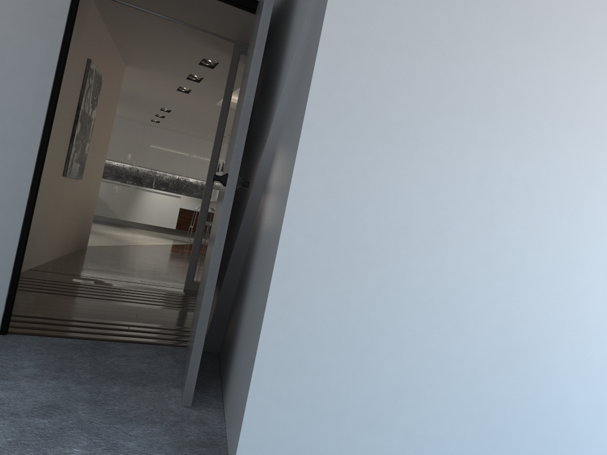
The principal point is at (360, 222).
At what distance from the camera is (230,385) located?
2161mm

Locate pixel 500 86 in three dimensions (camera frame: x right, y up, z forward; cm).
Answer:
(51, 50, 190)

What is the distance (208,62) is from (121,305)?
3.44m

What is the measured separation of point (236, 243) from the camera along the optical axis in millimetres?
2611

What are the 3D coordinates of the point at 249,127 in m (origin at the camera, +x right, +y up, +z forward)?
(-0.63, 0.54, 2.97)

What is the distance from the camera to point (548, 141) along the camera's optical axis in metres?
1.97

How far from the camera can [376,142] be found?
1.76m

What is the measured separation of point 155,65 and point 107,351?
504cm

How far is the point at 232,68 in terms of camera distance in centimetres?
518

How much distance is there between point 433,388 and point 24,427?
1377 millimetres

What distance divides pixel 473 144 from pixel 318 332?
0.86 metres

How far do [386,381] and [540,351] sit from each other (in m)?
0.63

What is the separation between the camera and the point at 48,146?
4.38m

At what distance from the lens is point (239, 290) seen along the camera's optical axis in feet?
8.67

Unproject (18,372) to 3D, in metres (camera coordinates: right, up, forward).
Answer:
(-1.43, -0.63, 2.18)

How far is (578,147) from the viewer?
2.01 m

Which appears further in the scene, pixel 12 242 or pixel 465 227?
pixel 12 242

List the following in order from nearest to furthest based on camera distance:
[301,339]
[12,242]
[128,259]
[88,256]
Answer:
[301,339] → [12,242] → [88,256] → [128,259]

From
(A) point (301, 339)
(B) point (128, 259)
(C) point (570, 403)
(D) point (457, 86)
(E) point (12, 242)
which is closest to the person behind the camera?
(A) point (301, 339)

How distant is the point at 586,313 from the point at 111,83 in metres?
6.24

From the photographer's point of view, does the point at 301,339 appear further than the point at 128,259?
No

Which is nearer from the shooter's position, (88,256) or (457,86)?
(457,86)

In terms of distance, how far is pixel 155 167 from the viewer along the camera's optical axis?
503 inches
